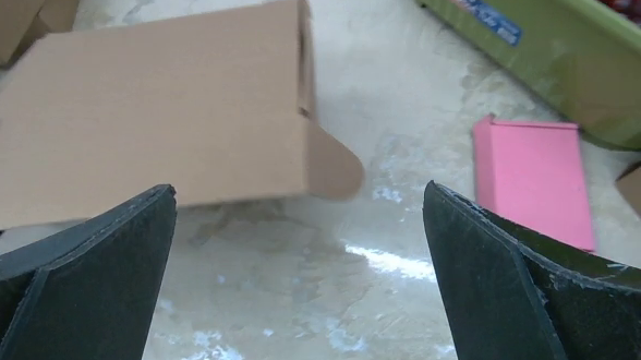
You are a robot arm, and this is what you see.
gripper tip distance to the small pink box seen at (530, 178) = 33.3 centimeters
side offset from the gripper to the green bin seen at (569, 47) = 22.5 centimeters to the right
forward reach from the gripper tips to the green bin = 20.4 centimeters
